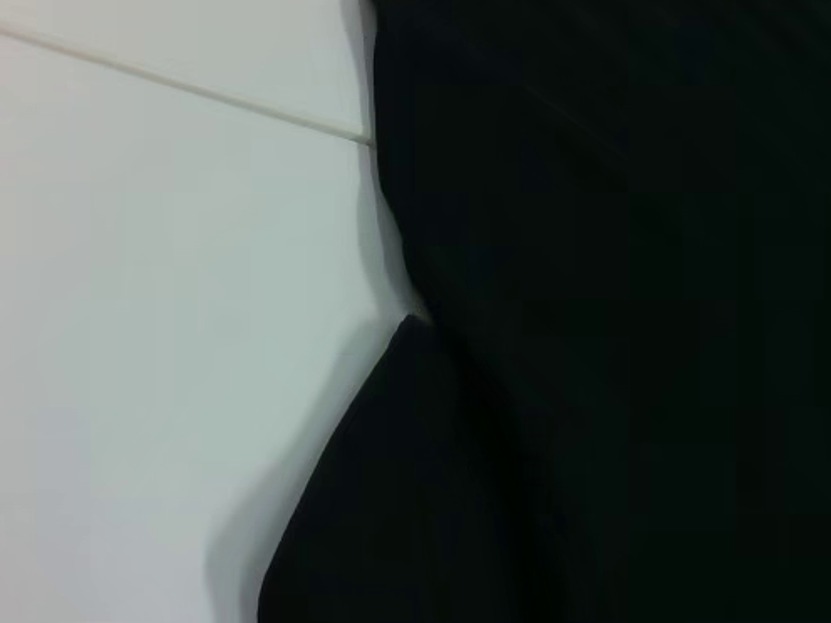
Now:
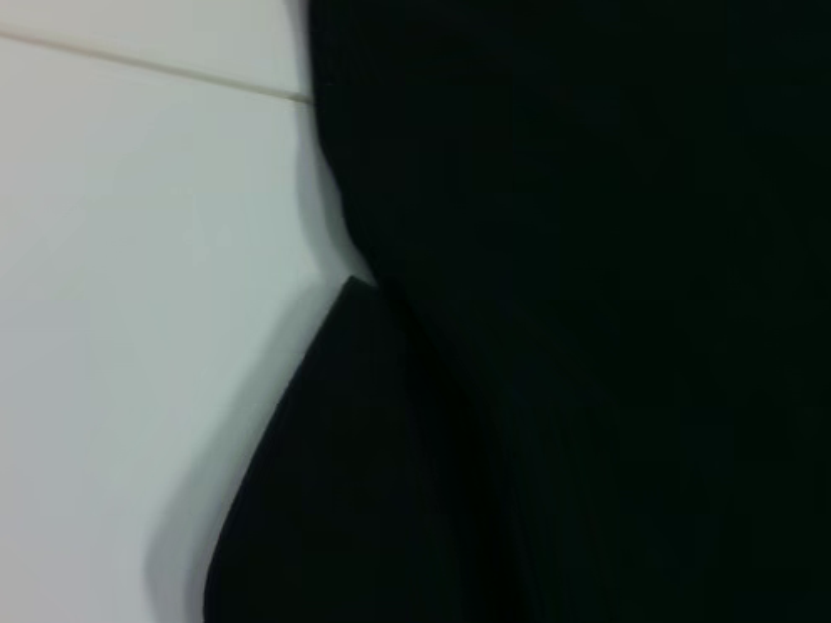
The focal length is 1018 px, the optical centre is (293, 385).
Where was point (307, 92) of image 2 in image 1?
[369, 135]
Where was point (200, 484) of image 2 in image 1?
[261, 503]
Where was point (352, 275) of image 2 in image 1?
[410, 314]
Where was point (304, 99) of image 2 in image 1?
[366, 142]
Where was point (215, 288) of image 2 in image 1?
[279, 316]
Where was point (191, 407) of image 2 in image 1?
[255, 429]
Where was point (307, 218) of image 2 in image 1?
[366, 255]
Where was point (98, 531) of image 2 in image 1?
[165, 542]
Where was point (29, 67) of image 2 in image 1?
[110, 93]
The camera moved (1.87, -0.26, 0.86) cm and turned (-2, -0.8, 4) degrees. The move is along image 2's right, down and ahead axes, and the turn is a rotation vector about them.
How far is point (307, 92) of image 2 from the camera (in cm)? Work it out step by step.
Match in image 1: (369, 135)
Lens distortion: small
With the camera's turn undone = (369, 135) rotated by (2, 0.8, -4) degrees = (365, 91)
Parallax in x = 365 - 307 = 58 px
Pixels from centre = 365 - 293 = 72 px
Depth = (focal length * move right - pixels from centre * move ahead) / parallax = (1018 * 1.87 - 72 * 0.86) / 58 = (1903.66 - 61.92) / 58 = 1841.74 / 58 = 31.8 cm
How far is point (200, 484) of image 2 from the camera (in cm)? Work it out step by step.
Match in image 1: (261, 503)
Lens distortion: small
With the camera's turn undone = (261, 503) rotated by (2, 0.8, -4) degrees = (282, 469)
Parallax in x = 282 - 200 = 82 px
Pixels from centre = 282 - 293 = -11 px
Depth = (focal length * move right - pixels from centre * move ahead) / parallax = (1018 * 1.87 - (-11) * 0.86) / 82 = (1903.66 - (-9.46)) / 82 = 1913.12 / 82 = 23.3 cm
